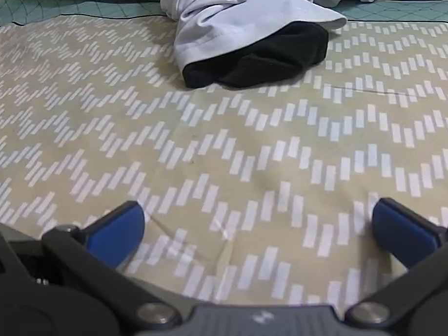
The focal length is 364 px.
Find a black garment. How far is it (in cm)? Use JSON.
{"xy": [269, 63], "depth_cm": 24.0}
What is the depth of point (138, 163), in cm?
18.7
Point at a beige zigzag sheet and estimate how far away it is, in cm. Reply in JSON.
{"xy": [206, 136], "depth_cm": 20.2}
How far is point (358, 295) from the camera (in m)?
0.120
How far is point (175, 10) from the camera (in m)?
0.312
